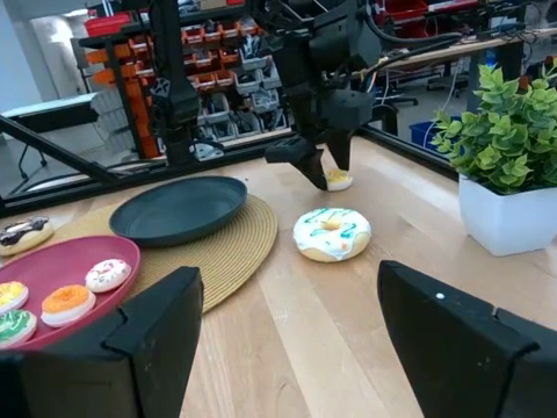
Q1. A person facing the same way as the camera: which side of the white donut @ (332, 228) is the plant @ (513, 146) on for them, right or left?
A1. Right

Q2. With the camera looking straight north, which compass direction, west or east, leads from the plant @ (513, 146) toward the white donut @ (332, 228)?
A2. West

